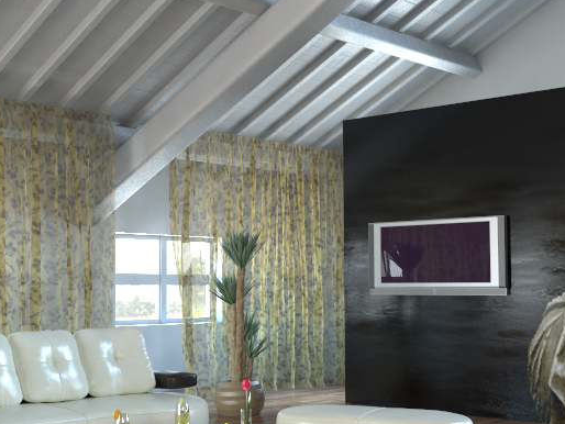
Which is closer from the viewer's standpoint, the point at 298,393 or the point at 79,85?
the point at 79,85

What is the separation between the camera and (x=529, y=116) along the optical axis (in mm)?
7866

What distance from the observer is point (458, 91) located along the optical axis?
10.3 metres

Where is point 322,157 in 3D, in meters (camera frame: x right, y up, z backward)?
(0.72, 0.99, -17.77)

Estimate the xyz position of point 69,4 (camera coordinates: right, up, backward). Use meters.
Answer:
(-1.57, 1.53, -7.16)

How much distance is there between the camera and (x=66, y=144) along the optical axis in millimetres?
12703

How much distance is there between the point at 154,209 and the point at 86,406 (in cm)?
469

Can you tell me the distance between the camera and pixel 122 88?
837 centimetres

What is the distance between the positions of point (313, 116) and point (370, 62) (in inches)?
37.6

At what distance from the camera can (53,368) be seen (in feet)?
18.4

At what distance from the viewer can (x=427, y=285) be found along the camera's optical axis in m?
8.35

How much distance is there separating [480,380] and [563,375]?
0.71m

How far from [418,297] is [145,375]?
316 centimetres

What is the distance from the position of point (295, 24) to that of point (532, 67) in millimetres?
3283

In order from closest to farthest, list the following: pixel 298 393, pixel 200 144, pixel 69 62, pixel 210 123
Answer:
pixel 69 62 → pixel 210 123 → pixel 298 393 → pixel 200 144

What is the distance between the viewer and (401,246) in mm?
8541

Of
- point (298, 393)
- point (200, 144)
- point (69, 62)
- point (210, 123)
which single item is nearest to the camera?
point (69, 62)

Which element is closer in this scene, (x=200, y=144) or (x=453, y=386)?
(x=453, y=386)

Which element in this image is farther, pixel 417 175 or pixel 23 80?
pixel 417 175

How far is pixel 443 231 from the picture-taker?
8272mm

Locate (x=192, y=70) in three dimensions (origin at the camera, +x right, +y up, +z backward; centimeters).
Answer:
(-78, 123, -845)

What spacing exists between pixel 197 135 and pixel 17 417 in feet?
12.9

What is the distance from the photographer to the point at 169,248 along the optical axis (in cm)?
1029
